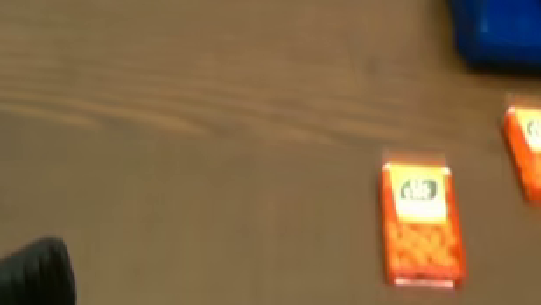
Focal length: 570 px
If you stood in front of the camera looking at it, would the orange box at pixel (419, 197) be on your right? No.
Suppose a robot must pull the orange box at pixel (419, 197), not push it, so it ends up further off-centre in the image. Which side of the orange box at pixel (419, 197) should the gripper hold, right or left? Right.
